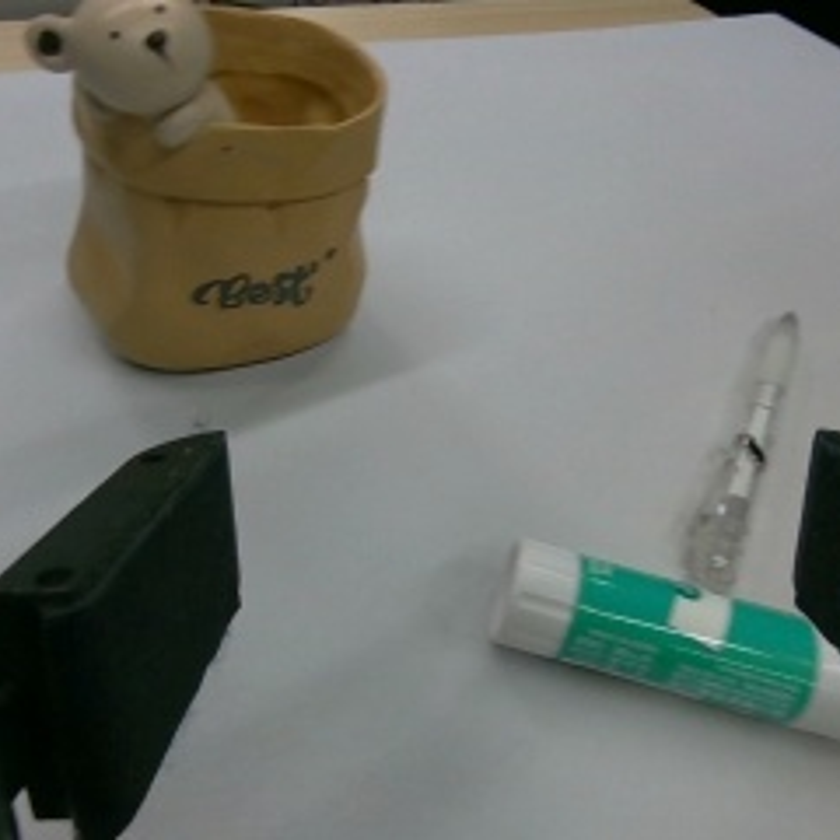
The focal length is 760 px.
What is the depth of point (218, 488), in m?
0.090
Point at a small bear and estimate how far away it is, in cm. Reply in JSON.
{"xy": [131, 43], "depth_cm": 14.7}
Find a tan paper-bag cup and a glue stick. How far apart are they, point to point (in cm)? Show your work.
Tan paper-bag cup: pixel (215, 253), depth ≈ 18.8 cm
Glue stick: pixel (635, 624), depth ≈ 16.8 cm
Offset in the image plane ≈ 13.2 cm
Depth offset = 18.8 - 16.8 = 2.0 cm
Distance = √(offset in the image plane² + depth offset²) = √(13.2² + 2.0²) = 13.4 cm
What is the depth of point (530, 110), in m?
0.386
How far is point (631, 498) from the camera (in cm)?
22.2
